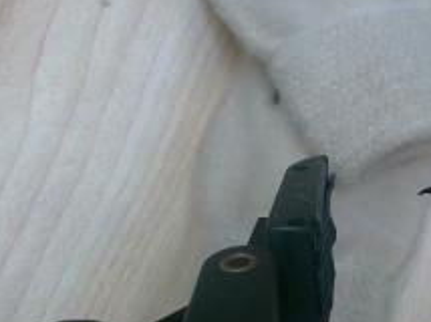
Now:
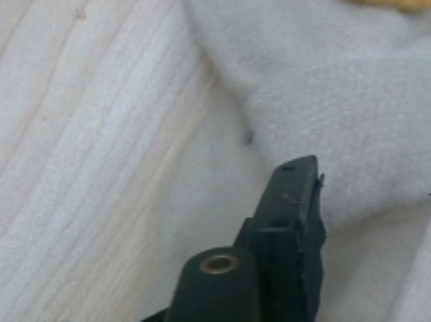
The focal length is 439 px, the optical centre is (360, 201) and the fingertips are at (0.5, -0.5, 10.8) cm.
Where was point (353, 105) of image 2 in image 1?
[366, 55]
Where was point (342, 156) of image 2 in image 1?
[362, 100]
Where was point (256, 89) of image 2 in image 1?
[277, 52]
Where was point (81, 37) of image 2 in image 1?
[110, 23]
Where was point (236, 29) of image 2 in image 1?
[251, 0]
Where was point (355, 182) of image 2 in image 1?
[378, 120]
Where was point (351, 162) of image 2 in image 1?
[371, 104]
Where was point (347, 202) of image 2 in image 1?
[370, 140]
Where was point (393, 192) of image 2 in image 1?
[410, 127]
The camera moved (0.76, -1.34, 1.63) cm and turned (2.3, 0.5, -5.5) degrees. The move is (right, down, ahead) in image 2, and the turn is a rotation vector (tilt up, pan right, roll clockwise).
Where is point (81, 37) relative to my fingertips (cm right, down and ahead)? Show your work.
In image 1: (110, 23)
Lens distortion: small
Corrected for the turn = (110, 23) rotated by (-2.3, -0.5, 5.5) degrees = (126, 19)
Shift in x = 126 - 81 = 45 px
Pixels from centre = 126 - 360 = -234 px
Depth = (focal length * move right - pixels from centre * move ahead) / shift = (439 * 0.76 - (-234) * 1.63) / 45 = (333.64 - (-381.42)) / 45 = 715.06 / 45 = 15.9 cm
Right of the camera = (x - centre x) * depth / focal length = (81 - 360) * 15.9 / 439 = -10.1 cm
Down from the camera = (y - centre y) * depth / focal length = (37 - 201) * 15.9 / 439 = -5.9 cm
Offset = (right, down, depth) - fingertips = (-10.1, -5.9, 15.9) - (0.5, -0.5, 10.8) = (-10.6, -5.4, 5.1) cm
If I closed now, would that point be between the fingertips? no
